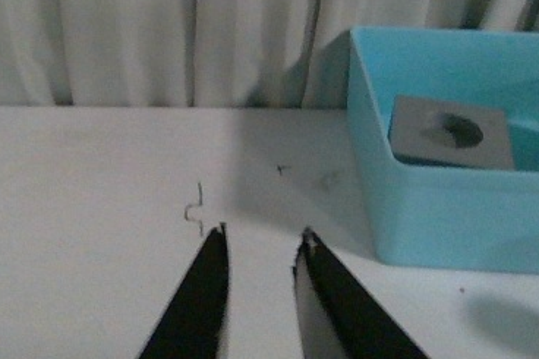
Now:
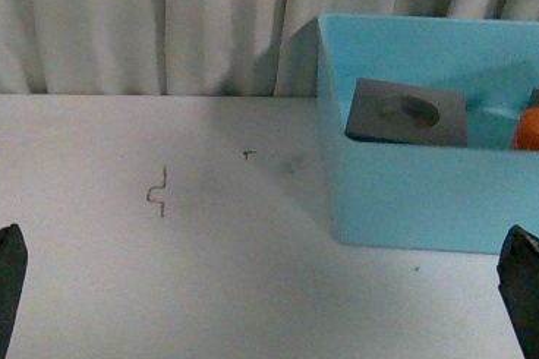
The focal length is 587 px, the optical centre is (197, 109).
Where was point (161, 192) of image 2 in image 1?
[199, 210]
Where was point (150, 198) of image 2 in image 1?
[187, 217]
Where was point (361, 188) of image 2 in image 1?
[408, 210]
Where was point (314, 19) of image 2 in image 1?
[346, 32]
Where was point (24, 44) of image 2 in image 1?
[50, 55]
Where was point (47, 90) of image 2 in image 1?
[73, 102]
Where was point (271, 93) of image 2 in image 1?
[299, 104]
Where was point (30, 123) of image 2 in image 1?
[58, 136]
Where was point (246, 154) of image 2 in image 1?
[281, 169]
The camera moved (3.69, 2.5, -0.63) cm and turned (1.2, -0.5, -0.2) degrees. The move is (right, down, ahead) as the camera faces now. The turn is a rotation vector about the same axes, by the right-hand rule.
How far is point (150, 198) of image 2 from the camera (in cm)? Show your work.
Match in image 1: (187, 217)
Lens distortion: small
With the camera's turn undone = (187, 217) rotated by (-1.2, 0.5, 0.2) degrees = (192, 230)
Disparity in x = 192 - 150 = 42 px
Pixels from centre = 192 - 197 = -5 px
Depth = (focal length * move right - pixels from centre * move ahead) / disparity = (587 * 3.69 - (-5) * (-0.63)) / 42 = (2166.03 - 3.15) / 42 = 2162.88 / 42 = 51.5 cm
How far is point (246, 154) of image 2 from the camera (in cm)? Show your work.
Match in image 1: (281, 169)
Lens distortion: small
With the camera's turn undone = (281, 169) rotated by (-1.2, 0.5, 0.2) degrees = (286, 182)
Disparity in x = 286 - 246 = 40 px
Pixels from centre = 286 - 197 = 89 px
Depth = (focal length * move right - pixels from centre * move ahead) / disparity = (587 * 3.69 - 89 * (-0.63)) / 40 = (2166.03 - (-56.07)) / 40 = 2222.1 / 40 = 55.6 cm
